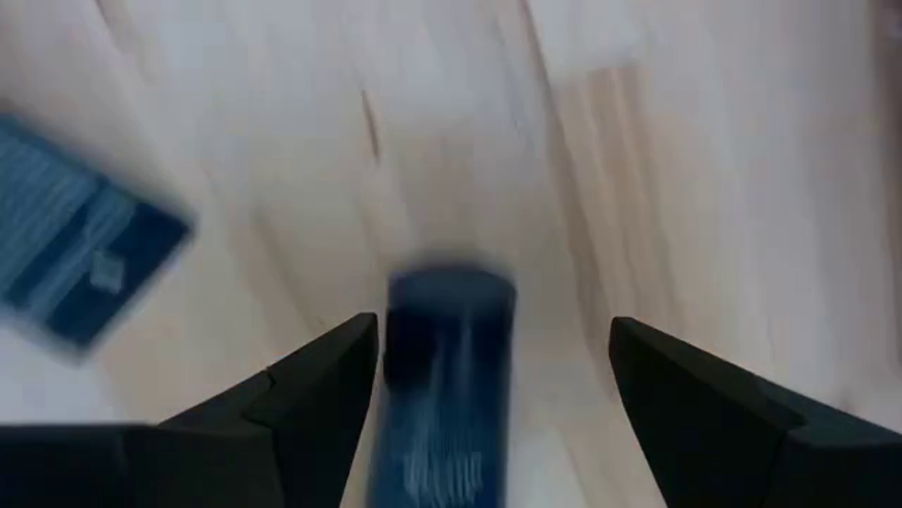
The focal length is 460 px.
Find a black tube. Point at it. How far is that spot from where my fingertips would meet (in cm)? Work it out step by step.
Where the fingertips would meet: at (495, 334), depth ≈ 10.9 cm
Black tube: at (448, 373), depth ≈ 10.2 cm
Ahead = object depth − fingertip depth = 10.2 − 10.9 = -0.7 cm
Right of the fingertips ≈ -1.1 cm
Down from the fingertips ≈ 0.8 cm
Straight-line distance = √(ahead² + right² + down²) = √((-0.7)² + (-1.1)² + 0.8²) = 1.5 cm
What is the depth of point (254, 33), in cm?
10.1
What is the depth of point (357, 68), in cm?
10.4
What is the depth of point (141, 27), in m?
0.099
